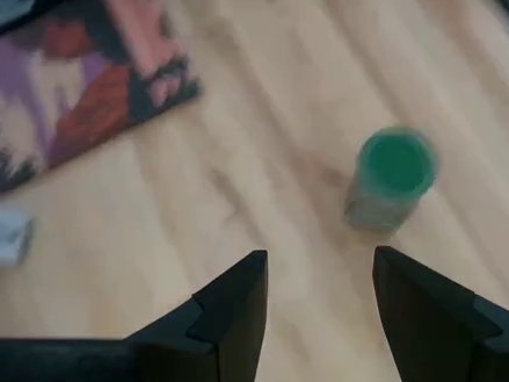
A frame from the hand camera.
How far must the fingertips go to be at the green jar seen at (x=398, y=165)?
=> 12.1 centimetres
